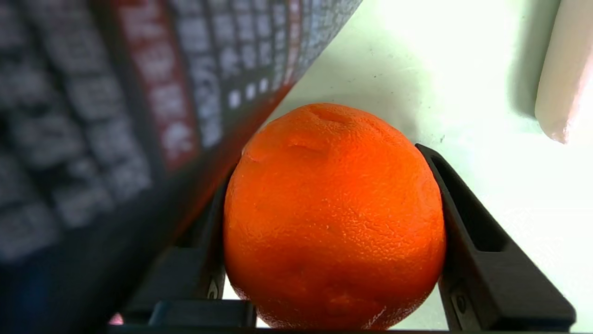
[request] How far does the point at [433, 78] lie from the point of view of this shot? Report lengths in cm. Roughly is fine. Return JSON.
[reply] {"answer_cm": 12}
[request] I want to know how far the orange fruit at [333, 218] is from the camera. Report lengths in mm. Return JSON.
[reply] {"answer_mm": 80}
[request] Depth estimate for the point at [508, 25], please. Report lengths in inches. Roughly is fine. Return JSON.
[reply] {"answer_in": 4}
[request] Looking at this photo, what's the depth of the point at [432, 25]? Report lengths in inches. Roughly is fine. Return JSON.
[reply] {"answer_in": 5}
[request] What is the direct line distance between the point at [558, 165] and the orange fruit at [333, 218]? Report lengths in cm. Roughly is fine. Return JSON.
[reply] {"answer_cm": 12}
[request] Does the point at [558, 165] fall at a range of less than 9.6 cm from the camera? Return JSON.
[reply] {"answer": false}
